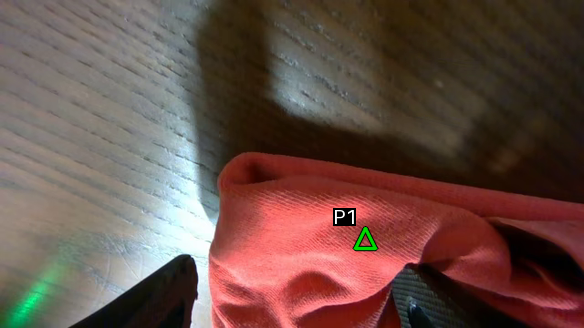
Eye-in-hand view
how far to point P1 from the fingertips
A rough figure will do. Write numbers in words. One inch
